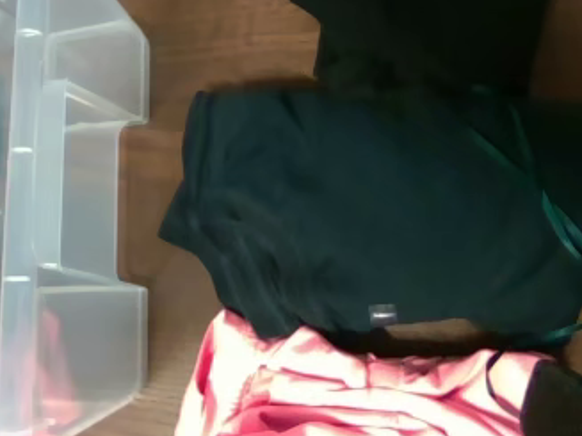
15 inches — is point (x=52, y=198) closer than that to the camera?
Yep

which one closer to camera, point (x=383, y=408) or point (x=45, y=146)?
Point (x=45, y=146)

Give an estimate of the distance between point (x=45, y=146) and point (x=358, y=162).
5.7 inches

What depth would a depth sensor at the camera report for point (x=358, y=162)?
11.2 inches

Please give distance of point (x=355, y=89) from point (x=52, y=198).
6.2 inches

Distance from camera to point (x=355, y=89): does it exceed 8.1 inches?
Yep

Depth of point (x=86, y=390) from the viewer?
10.6 inches

